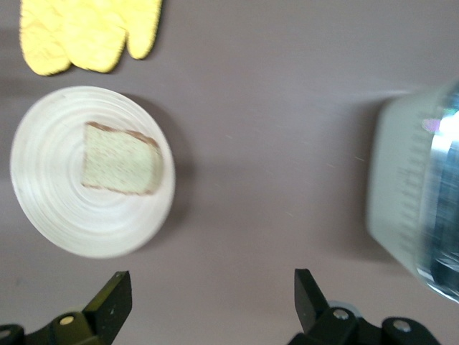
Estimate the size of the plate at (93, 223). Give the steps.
Real span ≈ 30.6 cm
Edges: (92, 87), (92, 256)
Span in the image = 256 - 87 = 169 px
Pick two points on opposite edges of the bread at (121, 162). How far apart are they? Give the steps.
Real span ≈ 11.1 cm
Edges: (116, 191), (127, 130)
Span in the image = sqrt((127 - 116)^2 + (191 - 130)^2) = 62 px
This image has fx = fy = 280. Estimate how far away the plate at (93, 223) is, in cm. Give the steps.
Distance from the camera = focal length * real span / span in the image = 280 * 30.6 / 169 = 50.7 cm
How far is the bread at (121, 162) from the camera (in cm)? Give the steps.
Distance from the camera = focal length * real span / span in the image = 280 * 11.1 / 62 = 50.1 cm
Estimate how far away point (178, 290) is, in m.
0.53
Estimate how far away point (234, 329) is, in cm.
52.7
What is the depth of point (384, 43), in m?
0.43
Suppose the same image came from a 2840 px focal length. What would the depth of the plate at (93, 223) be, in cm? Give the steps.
Distance from the camera = focal length * real span / span in the image = 2840 * 30.6 / 169 = 514.2 cm
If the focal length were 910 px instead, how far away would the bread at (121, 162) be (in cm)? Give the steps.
Distance from the camera = focal length * real span / span in the image = 910 * 11.1 / 62 = 162.9 cm
